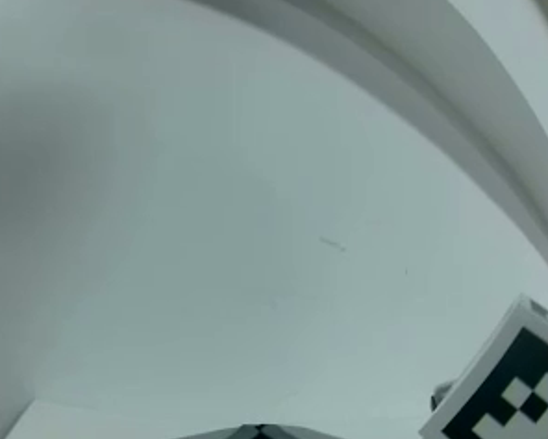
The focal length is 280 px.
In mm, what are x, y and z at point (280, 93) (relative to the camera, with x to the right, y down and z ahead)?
(10, -188, 418)

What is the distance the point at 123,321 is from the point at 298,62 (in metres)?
0.45

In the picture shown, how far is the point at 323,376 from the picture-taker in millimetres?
383

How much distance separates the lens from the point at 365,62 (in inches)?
19.95

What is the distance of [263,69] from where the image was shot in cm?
41.3

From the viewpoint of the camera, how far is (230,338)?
33.5 cm

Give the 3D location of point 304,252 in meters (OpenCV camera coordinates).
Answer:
(0.044, 0.047, 0.397)

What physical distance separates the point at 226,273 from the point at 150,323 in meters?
0.11

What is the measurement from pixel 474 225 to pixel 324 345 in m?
0.50

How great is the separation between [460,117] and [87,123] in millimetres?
760

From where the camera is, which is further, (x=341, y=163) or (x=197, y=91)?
(x=341, y=163)

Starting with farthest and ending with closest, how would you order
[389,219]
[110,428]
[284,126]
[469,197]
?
[469,197] > [389,219] > [284,126] > [110,428]

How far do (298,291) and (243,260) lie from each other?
0.310 feet

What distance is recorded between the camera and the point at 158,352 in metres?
0.30

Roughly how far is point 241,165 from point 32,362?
358mm

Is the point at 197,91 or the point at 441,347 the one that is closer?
the point at 197,91

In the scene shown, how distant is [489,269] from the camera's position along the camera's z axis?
0.63 meters

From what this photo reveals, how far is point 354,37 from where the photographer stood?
50.5 cm

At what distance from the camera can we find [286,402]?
1.155 feet

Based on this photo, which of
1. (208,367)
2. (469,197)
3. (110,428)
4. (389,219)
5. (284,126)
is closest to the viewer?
(110,428)

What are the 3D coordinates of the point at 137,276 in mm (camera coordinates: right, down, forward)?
(-160, 62, 303)

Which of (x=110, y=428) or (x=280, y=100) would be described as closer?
(x=110, y=428)

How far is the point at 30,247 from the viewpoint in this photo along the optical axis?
0.845ft
